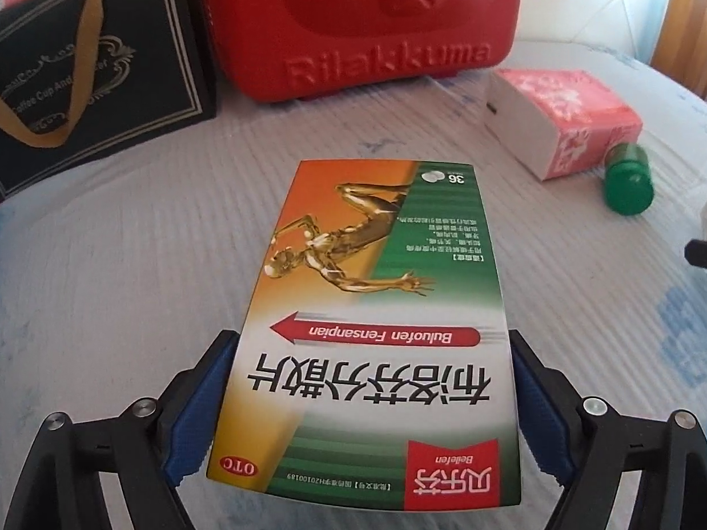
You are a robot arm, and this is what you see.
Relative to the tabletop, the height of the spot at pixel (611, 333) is 0.0cm.
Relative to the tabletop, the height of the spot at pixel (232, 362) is 5.3cm.
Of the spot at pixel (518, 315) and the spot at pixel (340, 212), the spot at pixel (340, 212) is higher.
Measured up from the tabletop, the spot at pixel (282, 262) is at 5.2cm.
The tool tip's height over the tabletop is 3.0cm.
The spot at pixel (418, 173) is 5.1cm above the tabletop.
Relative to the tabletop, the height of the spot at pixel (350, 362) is 5.4cm.
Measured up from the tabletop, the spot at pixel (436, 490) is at 5.8cm.
